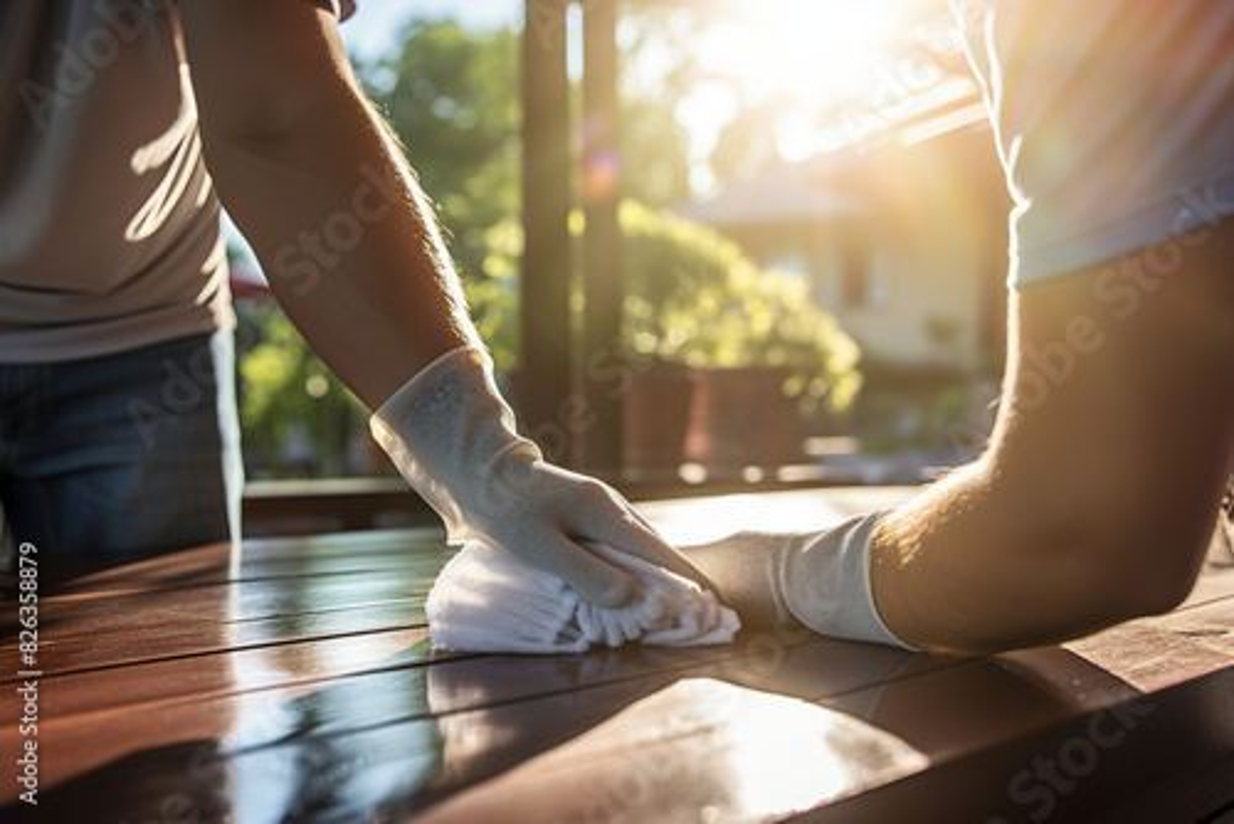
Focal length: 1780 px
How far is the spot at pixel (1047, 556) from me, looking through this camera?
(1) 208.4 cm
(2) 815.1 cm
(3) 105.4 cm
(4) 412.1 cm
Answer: 3
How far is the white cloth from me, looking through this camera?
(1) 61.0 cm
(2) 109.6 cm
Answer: 2
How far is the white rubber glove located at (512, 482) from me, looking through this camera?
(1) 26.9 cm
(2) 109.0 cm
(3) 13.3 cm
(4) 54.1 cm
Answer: 2
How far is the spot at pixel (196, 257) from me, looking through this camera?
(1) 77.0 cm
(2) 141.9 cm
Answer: 2
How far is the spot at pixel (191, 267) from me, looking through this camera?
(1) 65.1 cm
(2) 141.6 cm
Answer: 2
